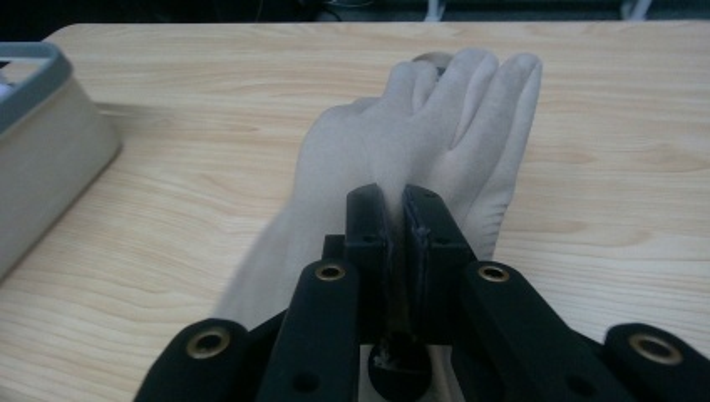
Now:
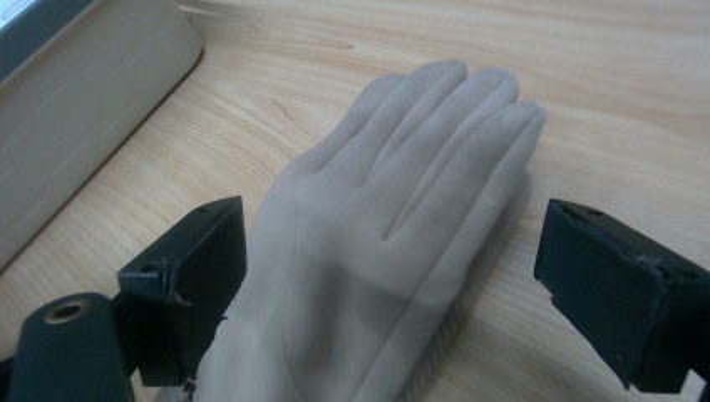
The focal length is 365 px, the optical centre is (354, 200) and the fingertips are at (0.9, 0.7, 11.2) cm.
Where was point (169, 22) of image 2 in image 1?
[92, 123]
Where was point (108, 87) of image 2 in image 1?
[38, 180]
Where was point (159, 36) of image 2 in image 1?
[86, 133]
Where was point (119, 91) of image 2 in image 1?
[48, 182]
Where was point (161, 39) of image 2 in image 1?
[87, 136]
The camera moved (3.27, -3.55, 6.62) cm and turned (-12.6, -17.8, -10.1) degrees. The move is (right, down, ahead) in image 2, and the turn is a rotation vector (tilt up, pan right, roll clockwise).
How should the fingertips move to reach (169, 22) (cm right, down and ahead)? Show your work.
Match in image 1: (92, 123)
Lens distortion: small
Corrected for the turn = (92, 123) rotated by (12.6, 17.8, 10.1) degrees = (245, 19)
Disparity in x = 245 - 169 = 76 px
Pixels from centre = 245 - 354 = -109 px
Depth = (focal length × move right - pixels from centre × move ahead) / disparity = (365 × 3.27 - (-109) × 6.62) / 76 = (1193.55 - (-721.58)) / 76 = 1915.13 / 76 = 25.2 cm
Right of the camera ≈ -12.9 cm
Down from the camera ≈ -12.4 cm
Offset = (right, down, depth) - fingertips = (-12.9, -12.4, 25.2) - (0.9, 0.7, 11.2) = (-13.8, -13.1, 14.0) cm
Would the fingertips close on that exact spot? no
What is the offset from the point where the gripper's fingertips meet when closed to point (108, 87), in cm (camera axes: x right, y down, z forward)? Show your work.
Match in image 1: (38, 180)
Lens distortion: small
Corrected for the turn = (38, 180) rotated by (12.6, 17.8, 10.1) degrees = (202, 69)
Disparity in x = 202 - 108 = 94 px
Pixels from centre = 202 - 354 = -152 px
Depth = (focal length × move right - pixels from centre × move ahead) / disparity = (365 × 3.27 - (-152) × 6.62) / 94 = (1193.55 - (-1006.24)) / 94 = 2199.79 / 94 = 23.4 cm
Right of the camera ≈ -16.0 cm
Down from the camera ≈ -7.3 cm
Offset = (right, down, depth) - fingertips = (-16.0, -7.3, 23.4) - (0.9, 0.7, 11.2) = (-16.9, -8.0, 12.2) cm
Would the fingertips close on that exact spot? no
